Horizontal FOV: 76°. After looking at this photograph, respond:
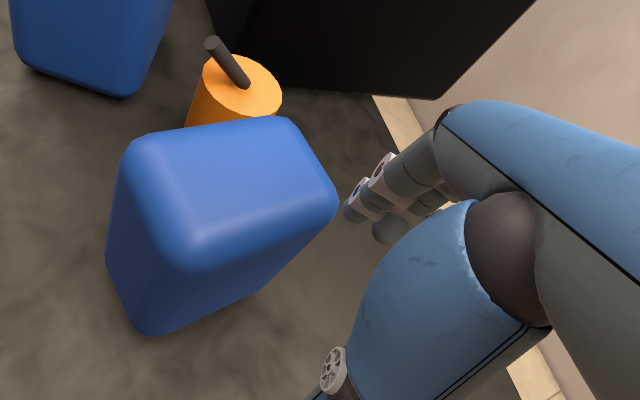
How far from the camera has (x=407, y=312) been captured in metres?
0.119

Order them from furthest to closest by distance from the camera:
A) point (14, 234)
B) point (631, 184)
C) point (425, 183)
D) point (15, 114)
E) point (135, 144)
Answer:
point (15, 114)
point (14, 234)
point (135, 144)
point (425, 183)
point (631, 184)

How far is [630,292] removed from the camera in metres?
0.073

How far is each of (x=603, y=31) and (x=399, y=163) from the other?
196.1 centimetres

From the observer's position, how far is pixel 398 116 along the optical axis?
97.39 inches

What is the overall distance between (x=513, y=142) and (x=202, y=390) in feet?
1.480

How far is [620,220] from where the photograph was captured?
0.267ft

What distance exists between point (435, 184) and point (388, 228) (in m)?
0.097

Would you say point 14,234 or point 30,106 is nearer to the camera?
point 14,234

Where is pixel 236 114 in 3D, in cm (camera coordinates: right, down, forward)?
(-10.5, -10.7, 51.1)

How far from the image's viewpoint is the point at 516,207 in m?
0.108

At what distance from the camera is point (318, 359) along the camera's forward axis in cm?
54.4

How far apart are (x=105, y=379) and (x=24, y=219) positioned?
0.204 metres

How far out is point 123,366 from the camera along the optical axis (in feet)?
1.436

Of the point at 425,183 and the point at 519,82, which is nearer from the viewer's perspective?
the point at 425,183

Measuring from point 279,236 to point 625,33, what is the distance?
1920mm

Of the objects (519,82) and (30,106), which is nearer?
(30,106)

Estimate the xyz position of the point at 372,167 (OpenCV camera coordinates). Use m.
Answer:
(0.102, -0.063, 0.794)

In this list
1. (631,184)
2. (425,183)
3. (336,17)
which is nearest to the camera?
(631,184)

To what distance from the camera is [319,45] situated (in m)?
0.700

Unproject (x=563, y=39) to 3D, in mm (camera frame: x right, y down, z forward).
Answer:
(1084, -714, 1813)

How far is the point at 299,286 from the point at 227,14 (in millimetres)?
470

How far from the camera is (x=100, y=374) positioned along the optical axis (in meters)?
0.425
